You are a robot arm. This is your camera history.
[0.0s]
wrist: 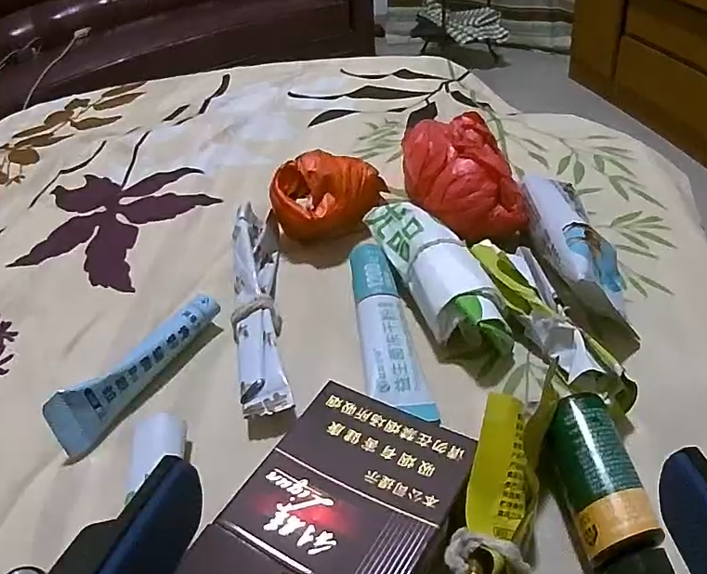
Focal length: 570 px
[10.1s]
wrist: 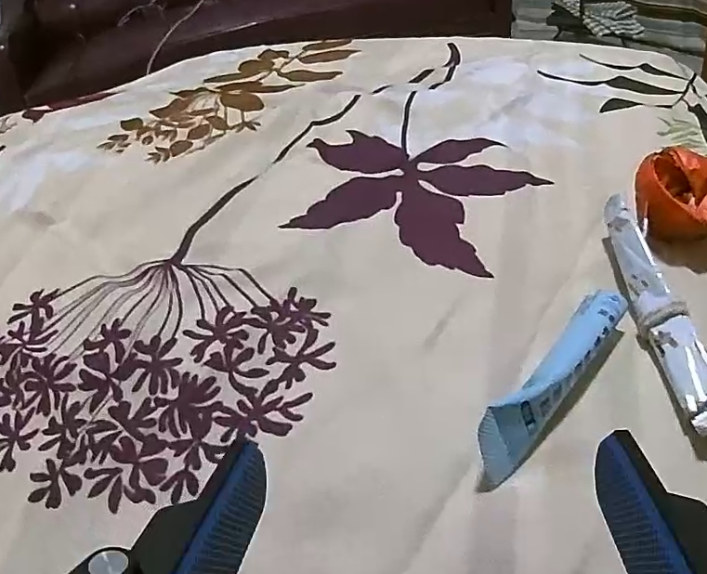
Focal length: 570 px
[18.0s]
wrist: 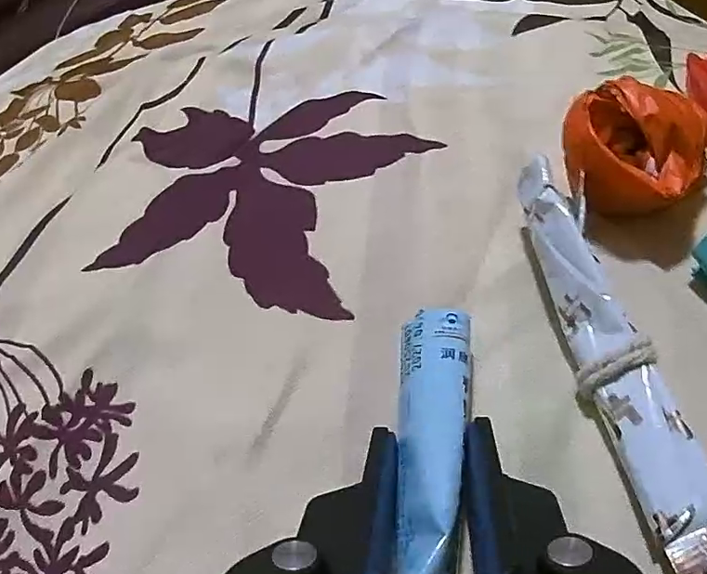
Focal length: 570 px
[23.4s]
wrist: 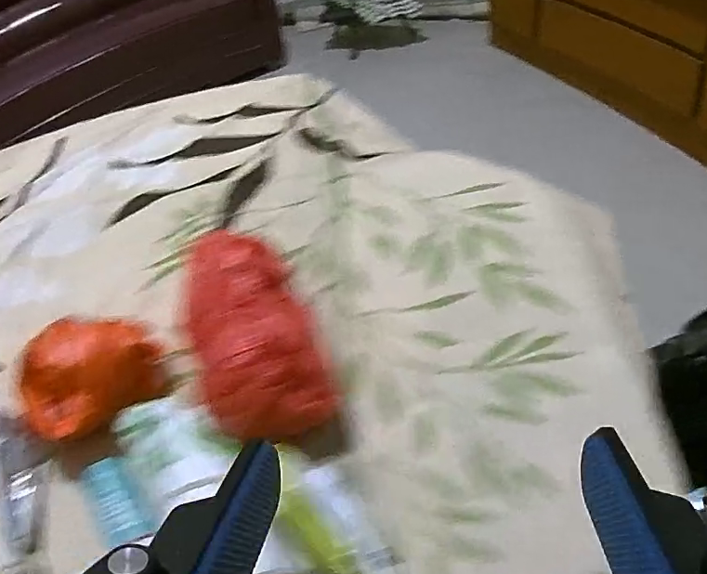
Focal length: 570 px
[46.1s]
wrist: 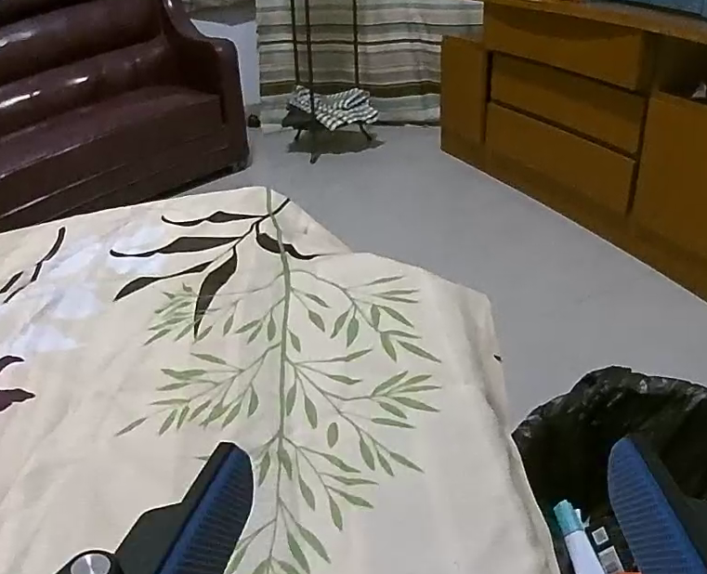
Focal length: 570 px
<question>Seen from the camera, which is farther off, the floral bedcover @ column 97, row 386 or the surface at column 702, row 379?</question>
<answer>the surface at column 702, row 379</answer>
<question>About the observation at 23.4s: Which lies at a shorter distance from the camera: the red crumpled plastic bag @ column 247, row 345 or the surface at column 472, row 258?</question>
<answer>the red crumpled plastic bag @ column 247, row 345</answer>
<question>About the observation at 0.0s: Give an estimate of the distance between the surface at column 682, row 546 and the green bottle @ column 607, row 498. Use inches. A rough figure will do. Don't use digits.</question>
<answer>two inches</answer>
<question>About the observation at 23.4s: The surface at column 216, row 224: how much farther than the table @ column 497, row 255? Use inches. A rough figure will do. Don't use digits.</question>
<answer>two inches</answer>
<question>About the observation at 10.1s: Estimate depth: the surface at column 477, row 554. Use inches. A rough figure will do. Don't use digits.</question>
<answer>five inches</answer>
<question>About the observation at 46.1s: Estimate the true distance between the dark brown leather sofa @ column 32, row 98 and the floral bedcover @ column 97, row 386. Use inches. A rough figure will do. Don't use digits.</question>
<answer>eighty-six inches</answer>
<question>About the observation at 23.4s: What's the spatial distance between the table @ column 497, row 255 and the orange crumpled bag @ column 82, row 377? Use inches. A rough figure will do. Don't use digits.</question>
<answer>seven inches</answer>
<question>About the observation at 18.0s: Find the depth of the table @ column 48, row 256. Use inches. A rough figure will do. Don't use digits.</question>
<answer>eight inches</answer>
